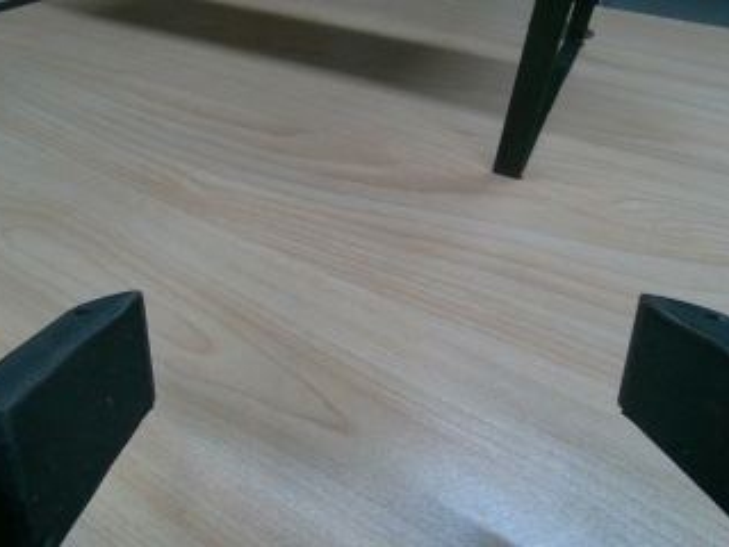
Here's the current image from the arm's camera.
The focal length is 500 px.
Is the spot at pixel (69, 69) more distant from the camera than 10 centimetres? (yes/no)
Yes
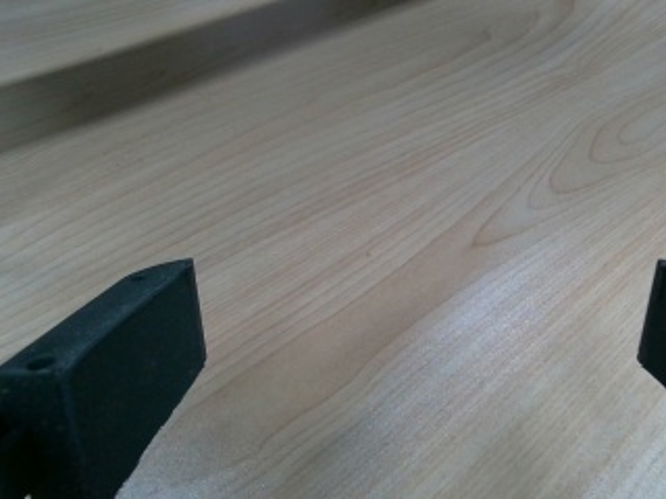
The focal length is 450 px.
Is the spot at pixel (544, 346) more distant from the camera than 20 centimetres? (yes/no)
No
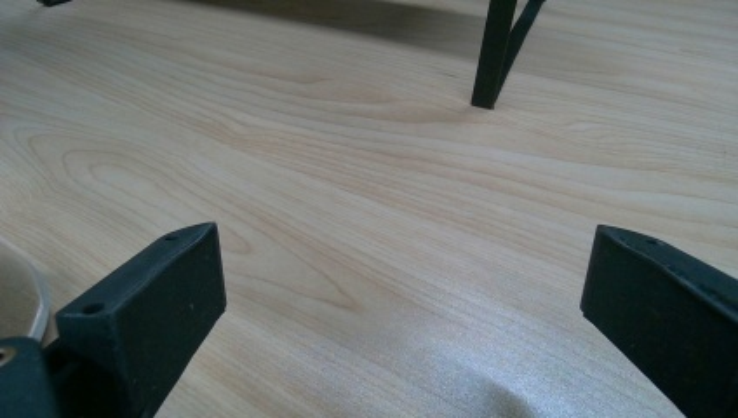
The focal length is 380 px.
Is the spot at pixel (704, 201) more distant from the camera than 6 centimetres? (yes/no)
Yes
